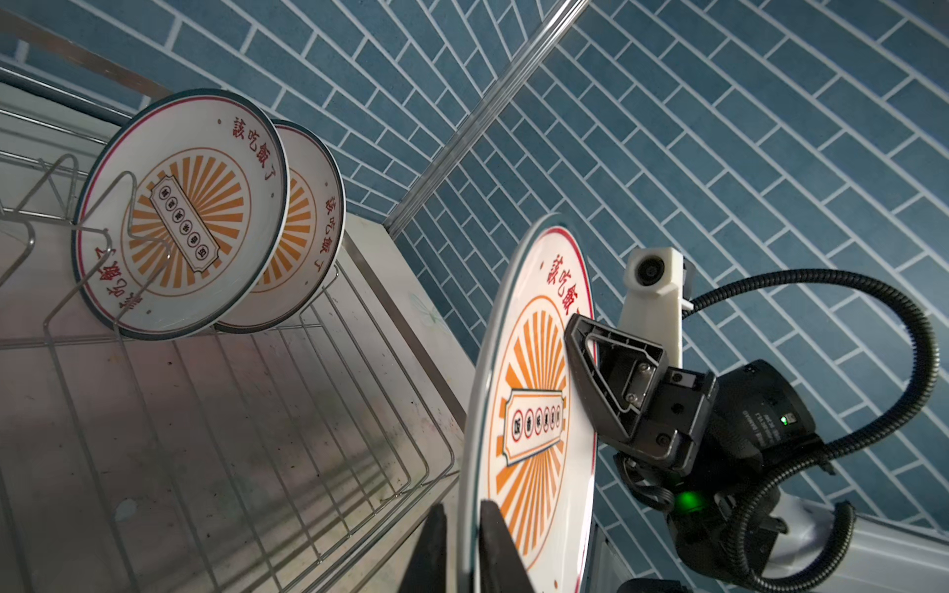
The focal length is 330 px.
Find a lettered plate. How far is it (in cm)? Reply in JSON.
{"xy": [199, 147], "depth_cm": 26.3}
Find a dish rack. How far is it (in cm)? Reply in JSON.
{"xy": [209, 462], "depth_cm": 25.1}
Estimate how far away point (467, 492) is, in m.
0.077
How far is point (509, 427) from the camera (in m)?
0.122
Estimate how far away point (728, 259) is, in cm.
56.8
